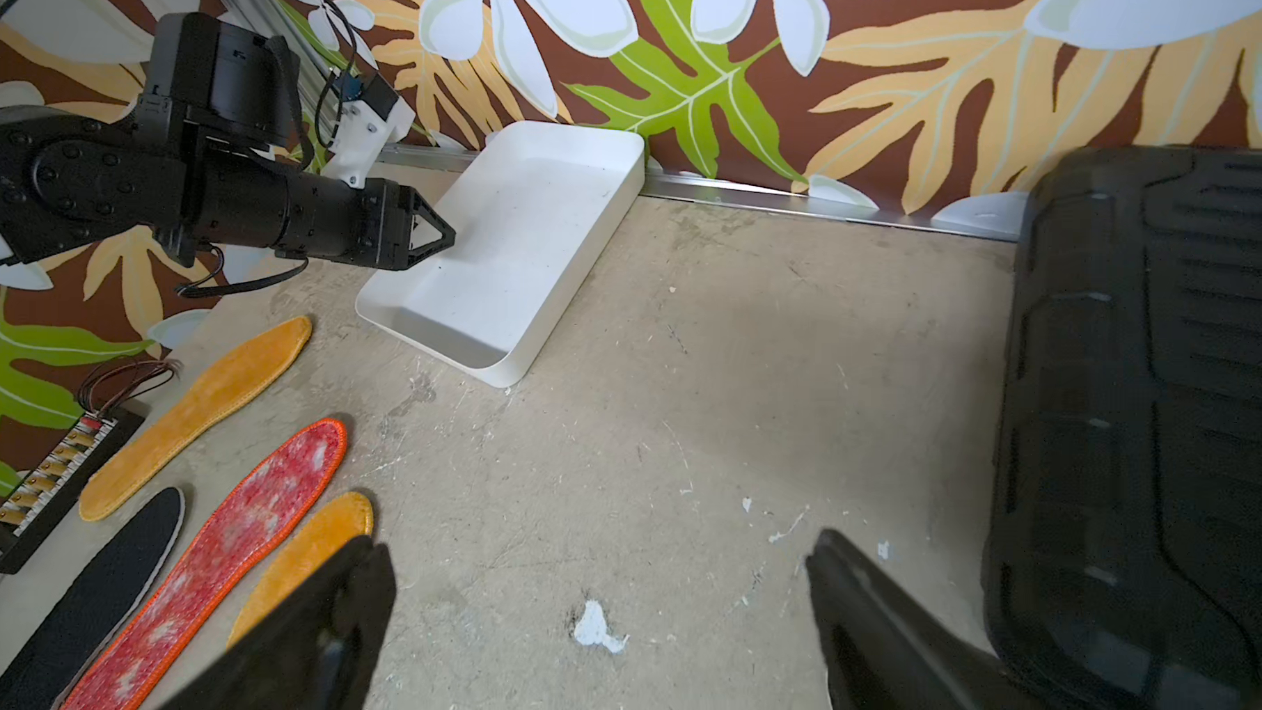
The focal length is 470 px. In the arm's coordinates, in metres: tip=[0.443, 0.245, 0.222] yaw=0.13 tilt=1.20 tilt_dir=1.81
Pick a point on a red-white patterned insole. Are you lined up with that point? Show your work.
Red-white patterned insole: at (275, 494)
Going straight down, the gripper lands at: (696, 669)
Error right in the picture ≈ -0.316 m
Error up in the picture ≈ 0.107 m
Picture right, in the arm's axes = (cos(yaw), sin(yaw)) = (cos(0.13), sin(0.13)) = (0.992, 0.130)
Picture up, in the arm's axes = (-sin(yaw), cos(yaw)) = (-0.130, 0.992)
Move = error right × picture right + error up × picture up = -0.316 × (0.992, 0.130) + 0.107 × (-0.130, 0.992) = (-0.327, 0.065) m
New position = tip + move = (0.443, 0.245) + (-0.327, 0.065) = (0.116, 0.310) m
Distance to move = √((-0.327)² + 0.065²) = 0.333 m
Lined up (within 0.02 m)? 0.333 ≥ 0.02, so no
